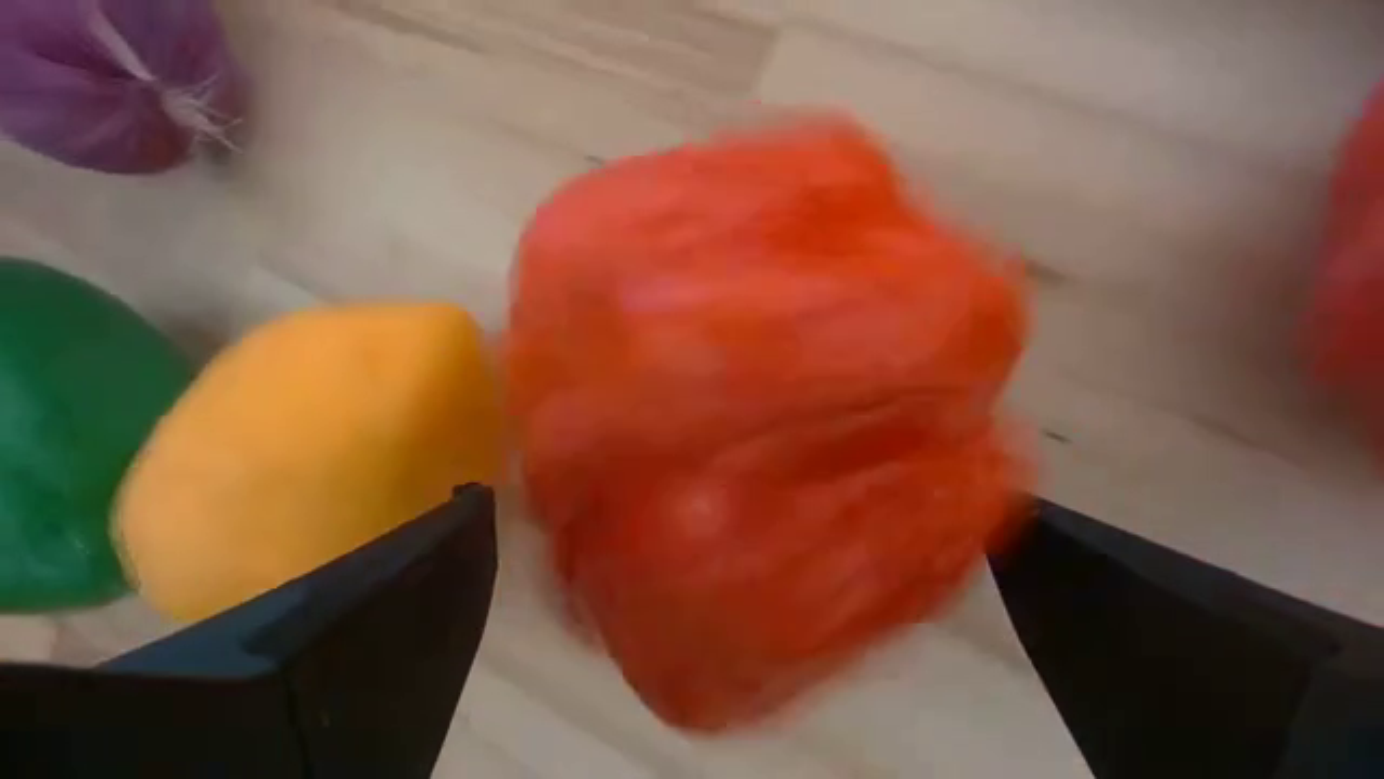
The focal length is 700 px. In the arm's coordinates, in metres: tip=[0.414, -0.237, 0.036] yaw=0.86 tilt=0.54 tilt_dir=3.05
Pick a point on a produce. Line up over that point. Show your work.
Produce: pixel (329, 429)
Spot straight below the gripper: (755, 515)
Gap right in the image ≈ -0.066 m
Gap up in the image ≈ 0.013 m
Image right, in the arm's axes = (cos(yaw), sin(yaw)) = (cos(0.86), sin(0.86)) = (0.652, 0.758)
Image up, in the arm's axes = (-sin(yaw), cos(yaw)) = (-0.758, 0.652)
Move = gap right · image right + gap up · image up = -0.066 · (0.652, 0.758) + 0.013 · (-0.758, 0.652) = (-0.053, -0.042) m
Goal = tip + move = (0.414, -0.237) + (-0.053, -0.042) = (0.361, -0.279) m
Distance to move = √((-0.053)² + (-0.042)²) = 0.068 m
Already lined up (within 0.02 m)? 0.068 ≥ 0.02, so no
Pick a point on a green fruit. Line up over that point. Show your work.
Green fruit: pixel (94, 368)
Spot straight below the gripper: (755, 515)
Gap right in the image ≈ -0.133 m
Gap up in the image ≈ 0.026 m
Image right, in the arm's axes = (cos(yaw), sin(yaw)) = (cos(0.86), sin(0.86)) = (0.652, 0.758)
Image up, in the arm's axes = (-sin(yaw), cos(yaw)) = (-0.758, 0.652)
Move = gap right · image right + gap up · image up = -0.133 · (0.652, 0.758) + 0.026 · (-0.758, 0.652) = (-0.106, -0.084) m
Goal = tip + move = (0.414, -0.237) + (-0.106, -0.084) = (0.308, -0.321) m
Distance to move = √((-0.106)² + (-0.084)²) = 0.135 m
Already lined up (within 0.02 m)? 0.135 ≥ 0.02, so no
